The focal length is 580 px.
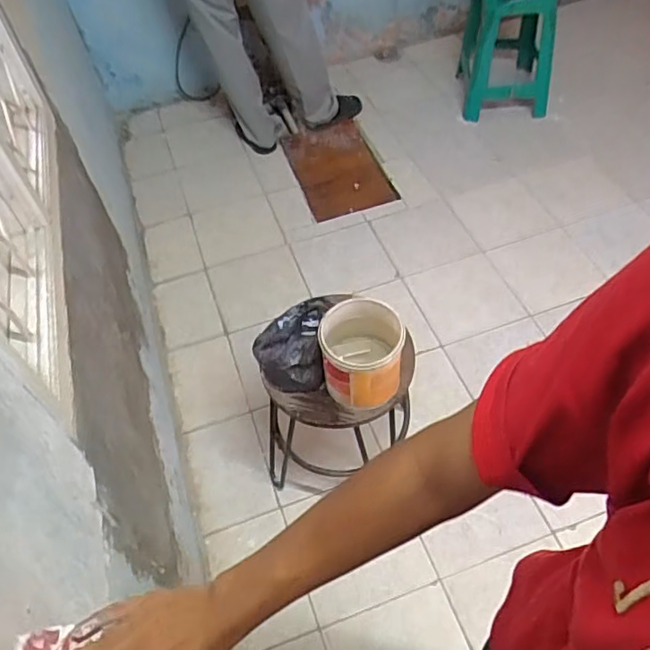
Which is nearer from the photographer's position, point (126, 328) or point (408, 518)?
point (408, 518)

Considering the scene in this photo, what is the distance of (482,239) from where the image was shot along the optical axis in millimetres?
2018

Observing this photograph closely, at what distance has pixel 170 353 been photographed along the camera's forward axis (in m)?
1.83

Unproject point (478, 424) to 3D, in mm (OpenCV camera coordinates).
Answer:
(103, 67, 393)

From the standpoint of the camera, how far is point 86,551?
0.76 metres

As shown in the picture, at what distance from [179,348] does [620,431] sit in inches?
65.21

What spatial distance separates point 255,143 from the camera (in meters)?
2.47

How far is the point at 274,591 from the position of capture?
0.50 meters

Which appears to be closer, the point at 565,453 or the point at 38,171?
the point at 565,453

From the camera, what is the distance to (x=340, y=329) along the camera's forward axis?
3.783 feet

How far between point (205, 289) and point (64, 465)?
1.22 meters

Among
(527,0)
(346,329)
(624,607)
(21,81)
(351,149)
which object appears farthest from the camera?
(351,149)

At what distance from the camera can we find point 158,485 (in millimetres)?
1223

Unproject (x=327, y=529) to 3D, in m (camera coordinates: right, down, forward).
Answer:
(0.002, 0.171, 0.488)

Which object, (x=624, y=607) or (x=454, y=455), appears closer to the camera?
(x=624, y=607)

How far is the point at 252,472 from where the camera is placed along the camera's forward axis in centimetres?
150.1

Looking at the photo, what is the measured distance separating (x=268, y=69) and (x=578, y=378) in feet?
8.30

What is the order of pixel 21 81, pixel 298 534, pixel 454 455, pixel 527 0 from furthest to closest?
pixel 527 0 → pixel 21 81 → pixel 298 534 → pixel 454 455

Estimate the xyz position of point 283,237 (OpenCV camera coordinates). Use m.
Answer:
(-0.149, -0.312, 2.087)

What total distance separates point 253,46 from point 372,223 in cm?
95.0

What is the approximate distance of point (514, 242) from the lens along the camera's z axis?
2.02m

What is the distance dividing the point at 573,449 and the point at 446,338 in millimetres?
1436

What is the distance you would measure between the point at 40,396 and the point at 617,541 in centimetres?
70.9
